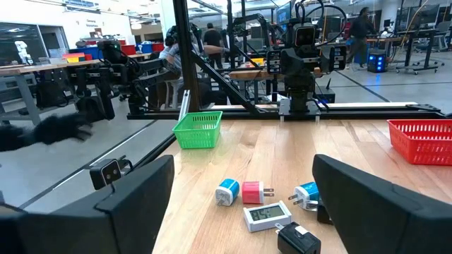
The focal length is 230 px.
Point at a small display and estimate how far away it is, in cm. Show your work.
Location: (272, 212)
Endpoints: (251, 216), (282, 209)
Apparent span = sqrt((282 - 251)^2 + (216 - 209)^2) = 32 px
Physical span: about 4.6 cm
Distance = focal length * physical span / apparent span = 230 * 4.6 / 32 = 33.1 cm
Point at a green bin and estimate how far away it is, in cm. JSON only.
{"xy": [196, 130], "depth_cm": 56.6}
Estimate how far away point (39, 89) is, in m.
3.401
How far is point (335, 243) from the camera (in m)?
0.289
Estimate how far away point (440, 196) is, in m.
0.350
